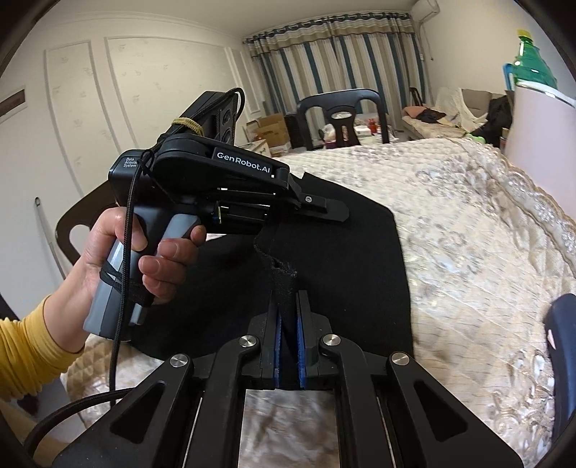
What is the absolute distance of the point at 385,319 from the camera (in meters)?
0.139

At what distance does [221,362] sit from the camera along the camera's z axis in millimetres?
65

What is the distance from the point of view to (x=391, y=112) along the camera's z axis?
3.184 metres

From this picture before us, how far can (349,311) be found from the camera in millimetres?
137

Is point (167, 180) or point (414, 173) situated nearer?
point (167, 180)

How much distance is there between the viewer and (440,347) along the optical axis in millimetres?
123

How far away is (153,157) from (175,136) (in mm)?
18

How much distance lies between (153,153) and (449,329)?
9.45 inches

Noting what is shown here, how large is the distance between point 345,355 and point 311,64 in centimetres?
433.1

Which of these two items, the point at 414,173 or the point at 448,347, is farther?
the point at 414,173

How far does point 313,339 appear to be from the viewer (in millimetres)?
78

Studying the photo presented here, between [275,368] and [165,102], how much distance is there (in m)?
2.298

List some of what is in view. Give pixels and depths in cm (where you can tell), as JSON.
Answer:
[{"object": "yellow sleeve", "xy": [31, 353]}, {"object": "sofa", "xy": [450, 111], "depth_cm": 191.2}, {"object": "black pants", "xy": [335, 252], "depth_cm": 16.4}, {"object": "black chair", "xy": [342, 111], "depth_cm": 81.4}]

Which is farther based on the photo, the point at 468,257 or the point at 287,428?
the point at 468,257

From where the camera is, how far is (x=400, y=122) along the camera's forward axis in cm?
317.8

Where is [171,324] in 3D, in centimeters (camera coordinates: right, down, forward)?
(-11.5, 8.3, 19.1)

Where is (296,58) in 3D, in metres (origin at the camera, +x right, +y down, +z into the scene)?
(0.186, -3.281, 2.949)

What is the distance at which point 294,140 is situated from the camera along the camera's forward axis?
3514 mm
